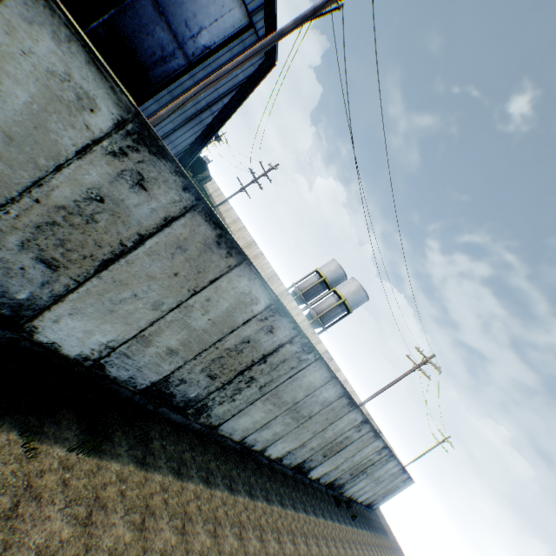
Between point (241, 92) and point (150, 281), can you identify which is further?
point (241, 92)

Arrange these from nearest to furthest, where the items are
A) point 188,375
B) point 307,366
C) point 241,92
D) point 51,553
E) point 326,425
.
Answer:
1. point 51,553
2. point 188,375
3. point 307,366
4. point 326,425
5. point 241,92

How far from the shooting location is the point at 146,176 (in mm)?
3594

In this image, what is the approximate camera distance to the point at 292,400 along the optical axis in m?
7.74

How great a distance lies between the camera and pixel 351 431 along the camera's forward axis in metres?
10.3

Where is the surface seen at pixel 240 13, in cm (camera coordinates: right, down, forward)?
(-223, -1560, 1639)

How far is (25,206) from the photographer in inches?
131

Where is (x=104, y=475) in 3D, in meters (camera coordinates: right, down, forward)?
(-2.75, 3.13, 4.41)

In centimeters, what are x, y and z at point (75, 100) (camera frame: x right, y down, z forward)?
(-217, -190, 298)

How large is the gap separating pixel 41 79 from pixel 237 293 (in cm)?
363

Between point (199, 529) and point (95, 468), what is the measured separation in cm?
257

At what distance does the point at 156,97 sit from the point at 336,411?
64.9 feet

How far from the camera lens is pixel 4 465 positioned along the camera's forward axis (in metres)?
3.40

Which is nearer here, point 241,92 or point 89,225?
point 89,225

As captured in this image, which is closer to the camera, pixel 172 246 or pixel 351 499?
pixel 172 246

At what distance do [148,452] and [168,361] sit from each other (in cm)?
183

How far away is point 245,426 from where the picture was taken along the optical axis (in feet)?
24.9

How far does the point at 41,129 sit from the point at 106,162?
637mm

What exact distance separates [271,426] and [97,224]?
7.06 meters

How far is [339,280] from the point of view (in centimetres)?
4369

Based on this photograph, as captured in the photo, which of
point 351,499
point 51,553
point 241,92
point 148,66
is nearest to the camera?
point 51,553

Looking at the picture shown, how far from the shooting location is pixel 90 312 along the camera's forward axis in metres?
4.30

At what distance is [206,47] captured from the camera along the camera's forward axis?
1667cm
